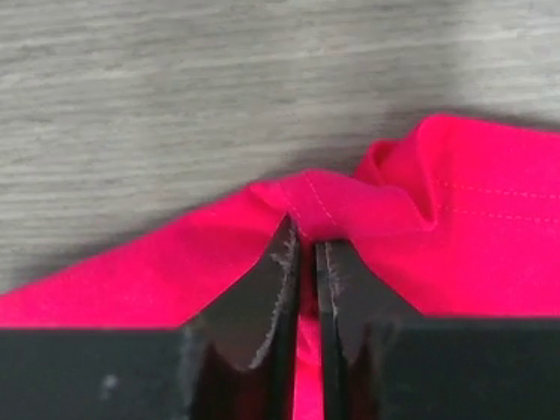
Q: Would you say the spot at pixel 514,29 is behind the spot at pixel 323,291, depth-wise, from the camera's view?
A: Yes
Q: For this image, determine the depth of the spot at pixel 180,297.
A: Roughly 6.4 inches
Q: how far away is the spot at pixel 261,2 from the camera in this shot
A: Roughly 5.4 inches
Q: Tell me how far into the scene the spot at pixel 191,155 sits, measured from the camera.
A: Roughly 6.1 inches
